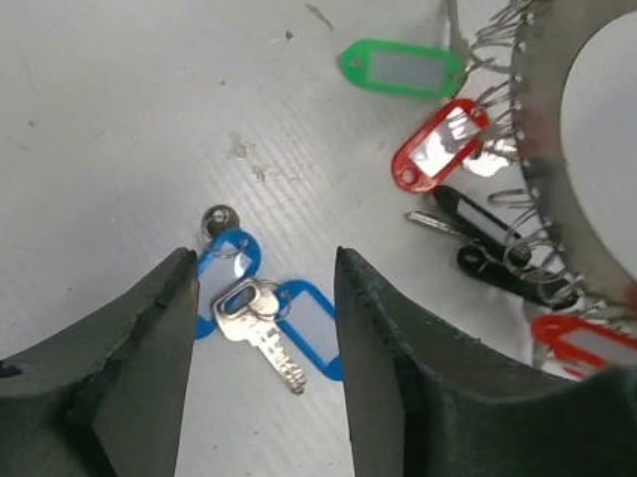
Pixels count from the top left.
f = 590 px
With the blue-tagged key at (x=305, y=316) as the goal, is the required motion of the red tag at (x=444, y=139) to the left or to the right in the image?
Left.

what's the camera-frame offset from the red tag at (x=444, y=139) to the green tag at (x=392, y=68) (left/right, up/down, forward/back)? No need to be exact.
Left 22mm; up 31mm; forward 1mm.

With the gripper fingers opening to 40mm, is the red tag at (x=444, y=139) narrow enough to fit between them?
Yes.

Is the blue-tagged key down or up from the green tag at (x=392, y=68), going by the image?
Down.

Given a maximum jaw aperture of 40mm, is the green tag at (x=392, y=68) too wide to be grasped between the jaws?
No.

